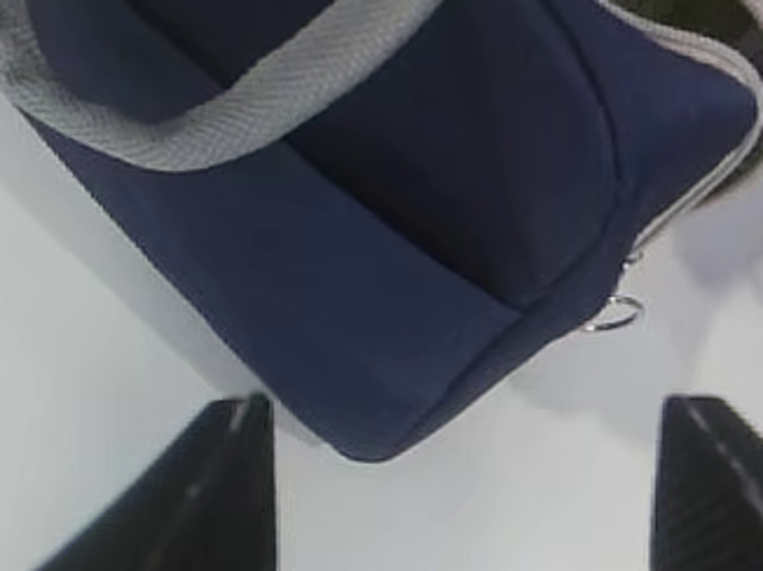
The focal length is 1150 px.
Question: Do we move right or left to line up with the bag at (403, 120)? Tell me briefly.
Answer: The bag at (403, 120) is positioned to the gripper's left.

Question: Tell me whether the jaws would still fall short of the bag at (403, 120) once pushed 10 inches along their axis. (yes/no)
Answer: No

